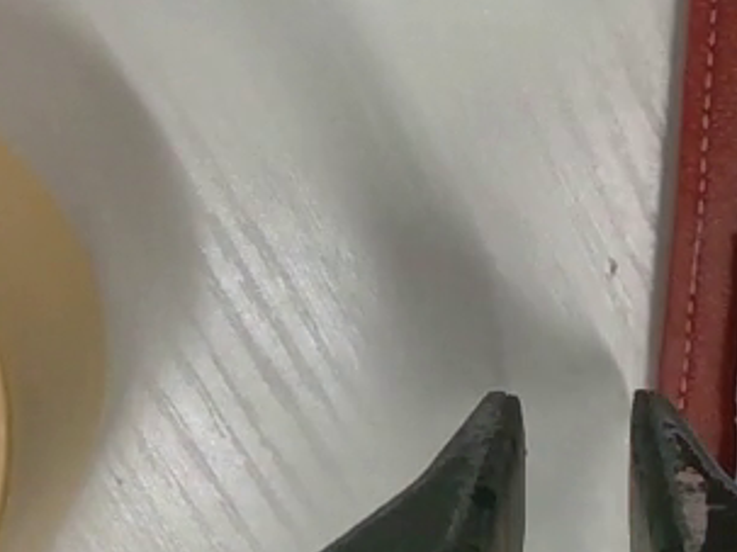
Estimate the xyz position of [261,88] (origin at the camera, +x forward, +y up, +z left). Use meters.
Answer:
(0.152, 0.026, 0.014)

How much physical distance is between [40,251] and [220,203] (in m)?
0.027

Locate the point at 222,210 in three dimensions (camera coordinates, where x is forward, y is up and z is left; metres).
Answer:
(0.155, 0.009, 0.020)

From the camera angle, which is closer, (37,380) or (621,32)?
(37,380)

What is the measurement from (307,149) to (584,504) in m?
0.067

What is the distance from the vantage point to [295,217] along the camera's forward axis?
0.506 ft

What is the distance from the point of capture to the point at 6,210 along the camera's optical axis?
0.131 m

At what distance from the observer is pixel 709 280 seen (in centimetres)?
14.6

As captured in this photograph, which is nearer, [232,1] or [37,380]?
[37,380]

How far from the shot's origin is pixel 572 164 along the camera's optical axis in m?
0.150

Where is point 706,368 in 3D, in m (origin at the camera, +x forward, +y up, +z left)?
(0.148, -0.014, -0.049)

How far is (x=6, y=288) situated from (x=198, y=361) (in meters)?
0.042

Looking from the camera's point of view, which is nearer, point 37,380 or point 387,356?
point 37,380

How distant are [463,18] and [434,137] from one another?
0.017 m

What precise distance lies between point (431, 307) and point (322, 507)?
34mm

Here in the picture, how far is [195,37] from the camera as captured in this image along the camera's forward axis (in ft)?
0.497

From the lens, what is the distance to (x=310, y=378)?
0.158m

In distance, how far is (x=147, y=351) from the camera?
6.24 inches

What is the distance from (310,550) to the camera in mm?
162

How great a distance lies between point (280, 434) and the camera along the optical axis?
15.9 centimetres
